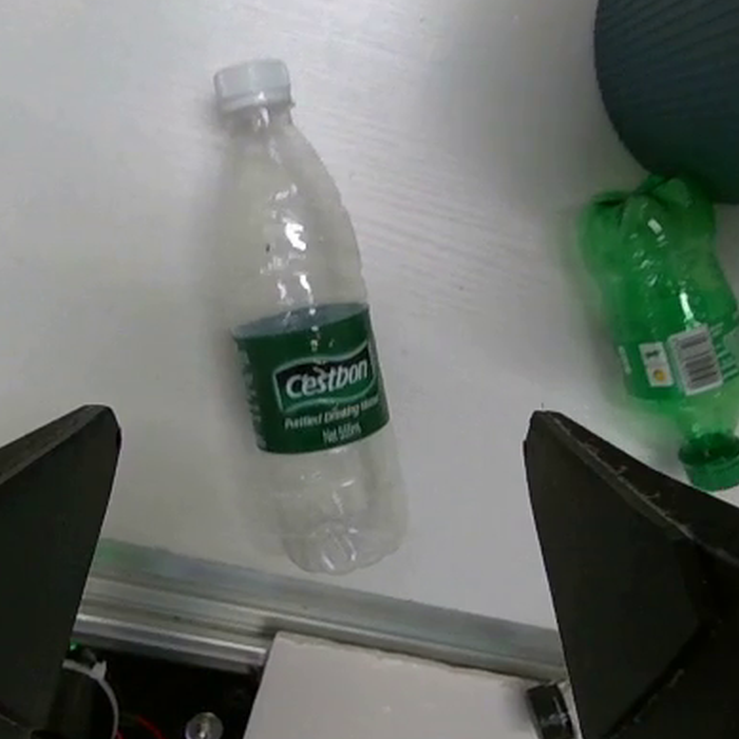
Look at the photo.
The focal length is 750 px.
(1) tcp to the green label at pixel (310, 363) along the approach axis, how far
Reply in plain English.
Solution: 0.115 meters more.
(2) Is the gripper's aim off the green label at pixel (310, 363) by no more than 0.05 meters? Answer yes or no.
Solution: No.
